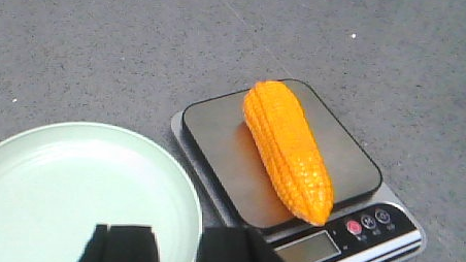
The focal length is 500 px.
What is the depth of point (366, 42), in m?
0.594
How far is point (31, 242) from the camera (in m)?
0.393
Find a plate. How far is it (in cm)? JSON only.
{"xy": [20, 214], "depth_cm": 40.8}
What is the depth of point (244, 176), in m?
0.416
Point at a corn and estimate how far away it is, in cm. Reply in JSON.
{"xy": [274, 116], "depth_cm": 40.8}
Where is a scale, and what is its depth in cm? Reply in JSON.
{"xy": [370, 233], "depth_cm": 40.2}
